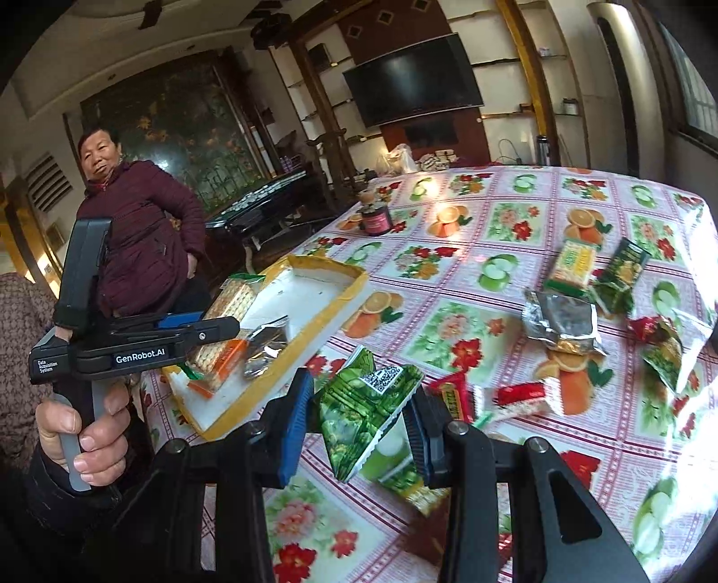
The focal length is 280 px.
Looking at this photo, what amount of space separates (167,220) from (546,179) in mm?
1114

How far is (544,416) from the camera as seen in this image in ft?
0.55

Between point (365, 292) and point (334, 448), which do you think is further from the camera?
point (365, 292)

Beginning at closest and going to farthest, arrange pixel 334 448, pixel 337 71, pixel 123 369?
pixel 334 448 → pixel 123 369 → pixel 337 71

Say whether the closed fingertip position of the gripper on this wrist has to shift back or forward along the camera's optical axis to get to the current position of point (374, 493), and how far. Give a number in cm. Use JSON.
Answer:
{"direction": "forward", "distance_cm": 4.4}

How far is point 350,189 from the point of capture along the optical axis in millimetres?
1779

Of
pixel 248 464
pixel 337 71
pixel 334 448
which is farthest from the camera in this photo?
pixel 337 71

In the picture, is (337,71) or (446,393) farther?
(337,71)

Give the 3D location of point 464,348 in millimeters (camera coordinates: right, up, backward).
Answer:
(107, -44, -255)

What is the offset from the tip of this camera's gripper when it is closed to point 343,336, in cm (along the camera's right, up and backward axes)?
(-1.6, -0.4, -20.4)

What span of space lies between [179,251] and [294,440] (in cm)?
97.4

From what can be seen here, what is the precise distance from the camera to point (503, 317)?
26.4cm

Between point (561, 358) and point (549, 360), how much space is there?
1.4 centimetres

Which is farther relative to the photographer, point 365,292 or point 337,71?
point 337,71

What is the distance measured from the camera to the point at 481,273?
1.084ft

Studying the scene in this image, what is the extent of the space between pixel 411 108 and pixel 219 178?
2.21 metres

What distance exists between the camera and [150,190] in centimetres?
69.7

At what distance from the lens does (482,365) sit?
0.763 feet

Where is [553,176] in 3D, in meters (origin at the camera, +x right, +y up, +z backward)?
(0.379, 0.242, -0.386)

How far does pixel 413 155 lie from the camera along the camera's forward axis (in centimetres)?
238.6

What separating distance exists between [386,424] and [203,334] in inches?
6.16

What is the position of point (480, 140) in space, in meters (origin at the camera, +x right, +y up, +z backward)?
(1.079, 1.412, -1.911)

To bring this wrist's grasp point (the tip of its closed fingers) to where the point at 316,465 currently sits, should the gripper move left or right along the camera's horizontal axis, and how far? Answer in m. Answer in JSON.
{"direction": "left", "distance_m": 0.035}

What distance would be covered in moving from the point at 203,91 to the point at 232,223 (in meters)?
2.35

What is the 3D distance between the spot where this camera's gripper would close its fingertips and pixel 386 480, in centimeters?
10.2

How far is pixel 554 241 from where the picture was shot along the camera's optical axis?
312mm

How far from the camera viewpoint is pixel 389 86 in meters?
1.92
